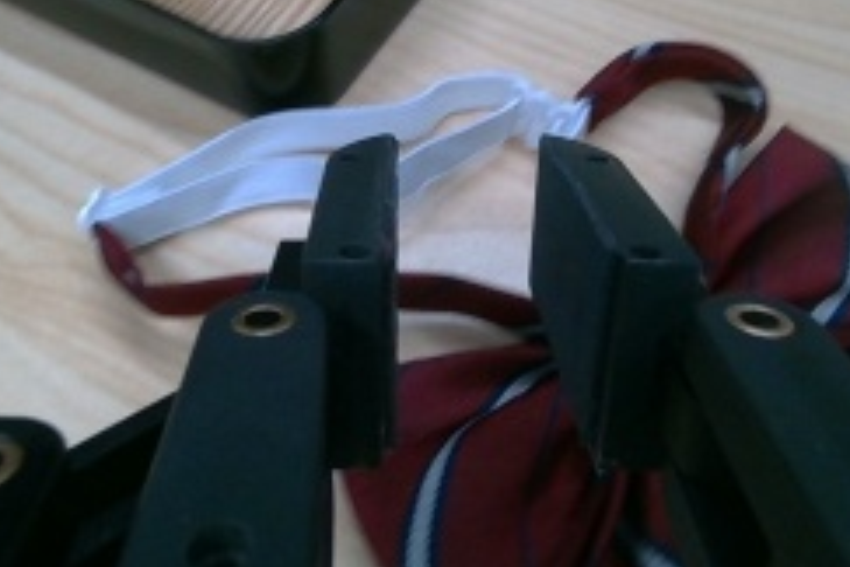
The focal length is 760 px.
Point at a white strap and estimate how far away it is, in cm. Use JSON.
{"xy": [260, 166], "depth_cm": 17.2}
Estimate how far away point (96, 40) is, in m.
0.20
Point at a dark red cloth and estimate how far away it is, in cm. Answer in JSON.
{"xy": [491, 509], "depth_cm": 12.6}
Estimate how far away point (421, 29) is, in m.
0.20
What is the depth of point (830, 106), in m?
0.18
